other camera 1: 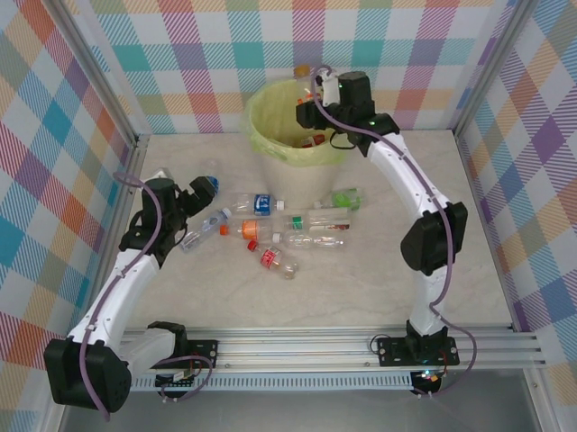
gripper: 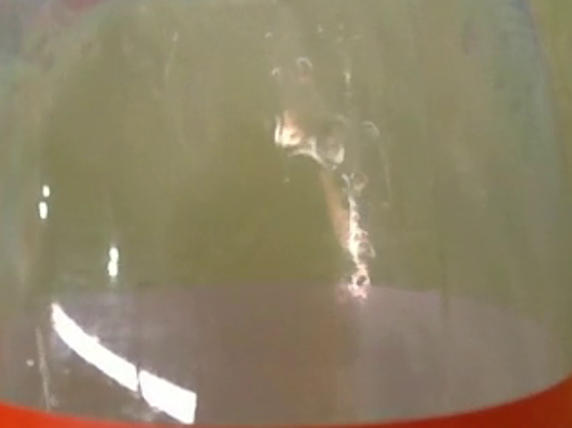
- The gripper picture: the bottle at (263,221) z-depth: 65 mm
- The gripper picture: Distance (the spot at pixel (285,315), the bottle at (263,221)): 10 mm
